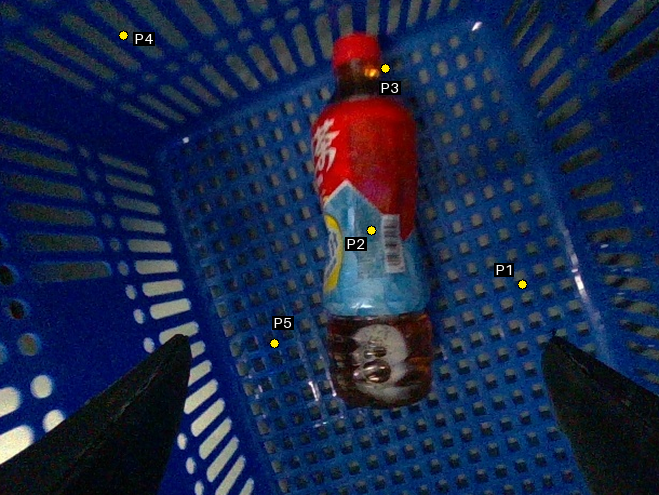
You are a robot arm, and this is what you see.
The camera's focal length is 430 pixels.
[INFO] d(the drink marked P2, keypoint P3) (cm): 12.9
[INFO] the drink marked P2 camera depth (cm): 24.8
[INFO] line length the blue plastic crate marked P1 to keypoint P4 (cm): 27.9
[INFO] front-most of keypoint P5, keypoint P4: keypoint P4
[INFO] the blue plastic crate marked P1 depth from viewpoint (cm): 29.3
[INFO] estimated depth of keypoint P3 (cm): 30.3
